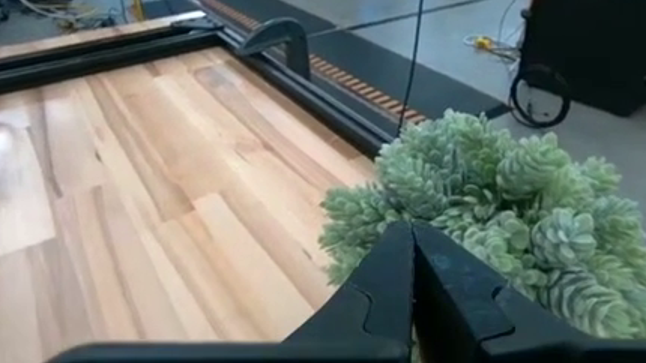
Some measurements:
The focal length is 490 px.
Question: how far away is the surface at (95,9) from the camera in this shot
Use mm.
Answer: It's 3411 mm away.

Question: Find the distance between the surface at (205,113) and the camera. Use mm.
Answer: Roughly 534 mm from the viewpoint.

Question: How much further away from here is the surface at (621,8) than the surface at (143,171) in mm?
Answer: My estimate is 1451 mm.

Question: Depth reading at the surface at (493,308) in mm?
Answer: The depth is 66 mm.

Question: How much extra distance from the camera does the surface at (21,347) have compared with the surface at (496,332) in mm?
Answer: The surface at (21,347) sits 244 mm further back.

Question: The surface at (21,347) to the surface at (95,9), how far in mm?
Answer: Looks like 3632 mm.

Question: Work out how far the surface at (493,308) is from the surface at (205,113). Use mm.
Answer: Best guess: 500 mm.

